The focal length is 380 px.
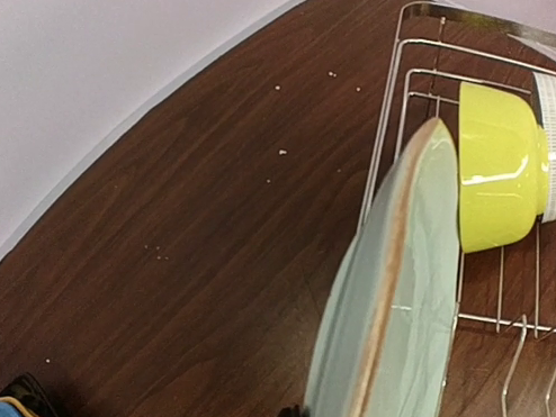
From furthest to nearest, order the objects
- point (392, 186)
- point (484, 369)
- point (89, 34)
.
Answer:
1. point (89, 34)
2. point (484, 369)
3. point (392, 186)

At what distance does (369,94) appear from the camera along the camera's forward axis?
0.356 metres

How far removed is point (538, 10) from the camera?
36.8cm

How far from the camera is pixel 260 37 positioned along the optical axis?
1.416 ft

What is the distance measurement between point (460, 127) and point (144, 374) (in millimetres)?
271

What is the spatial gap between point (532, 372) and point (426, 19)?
414mm

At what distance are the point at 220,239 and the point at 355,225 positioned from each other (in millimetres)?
108

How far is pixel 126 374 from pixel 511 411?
0.938 ft

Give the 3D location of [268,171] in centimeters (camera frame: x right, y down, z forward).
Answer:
(-0.8, -3.2, 32.8)

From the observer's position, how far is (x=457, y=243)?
20.2 centimetres

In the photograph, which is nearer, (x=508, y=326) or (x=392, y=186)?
(x=392, y=186)

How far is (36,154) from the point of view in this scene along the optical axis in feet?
1.118

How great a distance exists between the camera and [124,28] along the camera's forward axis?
0.344 meters

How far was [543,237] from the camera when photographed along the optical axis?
0.257 m

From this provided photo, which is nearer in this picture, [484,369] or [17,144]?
[484,369]

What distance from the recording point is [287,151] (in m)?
0.336

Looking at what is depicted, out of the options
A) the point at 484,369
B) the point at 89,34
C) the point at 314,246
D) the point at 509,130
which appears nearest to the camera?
the point at 509,130

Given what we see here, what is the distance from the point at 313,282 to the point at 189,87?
0.264 meters

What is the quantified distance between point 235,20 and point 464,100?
351 mm

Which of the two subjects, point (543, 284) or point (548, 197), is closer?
point (548, 197)

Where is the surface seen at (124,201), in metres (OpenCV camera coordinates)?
(-0.145, -0.007, 0.339)

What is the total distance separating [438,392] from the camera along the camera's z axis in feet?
0.692

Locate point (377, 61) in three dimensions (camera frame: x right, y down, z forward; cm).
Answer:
(10.5, -16.2, 38.1)
